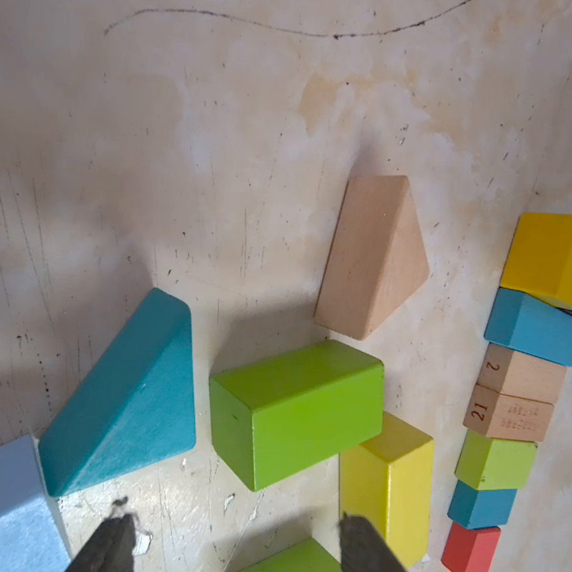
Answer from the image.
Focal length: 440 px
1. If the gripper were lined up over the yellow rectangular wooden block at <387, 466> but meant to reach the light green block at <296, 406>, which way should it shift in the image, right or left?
left
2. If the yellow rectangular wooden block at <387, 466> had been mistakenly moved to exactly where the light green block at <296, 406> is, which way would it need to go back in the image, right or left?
right
